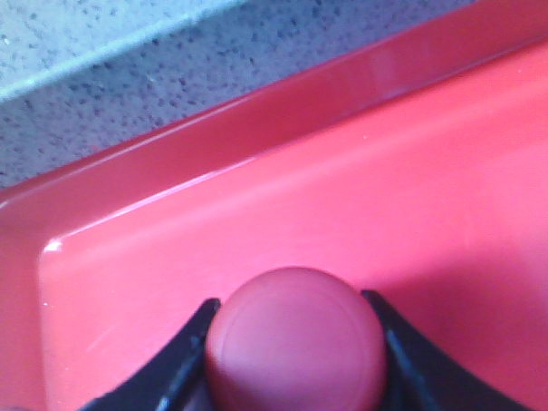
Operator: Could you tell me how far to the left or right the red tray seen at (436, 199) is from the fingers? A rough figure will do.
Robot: Right: 6 centimeters.
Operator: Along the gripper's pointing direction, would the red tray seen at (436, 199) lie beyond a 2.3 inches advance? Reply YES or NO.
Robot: YES.
